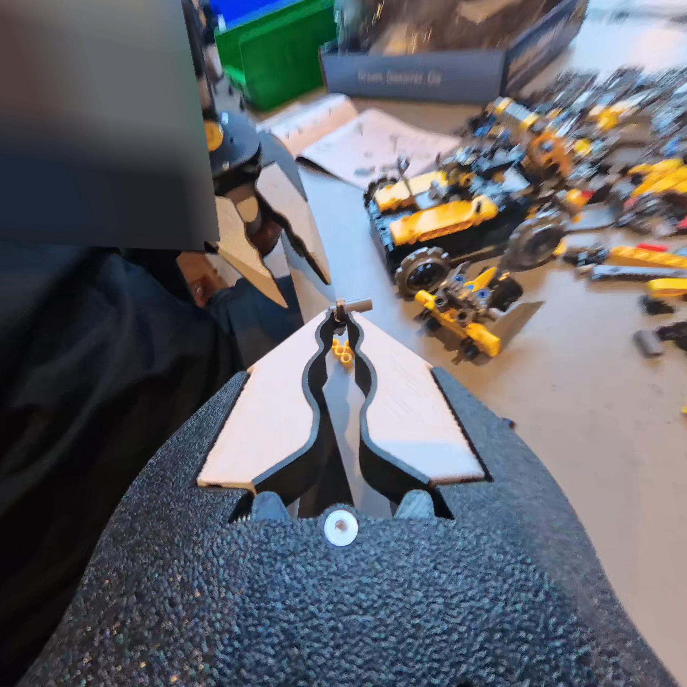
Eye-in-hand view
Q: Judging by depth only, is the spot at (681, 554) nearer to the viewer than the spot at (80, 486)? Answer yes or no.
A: Yes
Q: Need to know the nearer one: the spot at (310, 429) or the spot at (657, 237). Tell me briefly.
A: The spot at (310, 429), it seems.
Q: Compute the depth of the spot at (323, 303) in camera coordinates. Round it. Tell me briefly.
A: Roughly 24 centimetres from the viewpoint.
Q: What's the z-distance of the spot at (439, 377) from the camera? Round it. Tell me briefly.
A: Close to 9 centimetres.
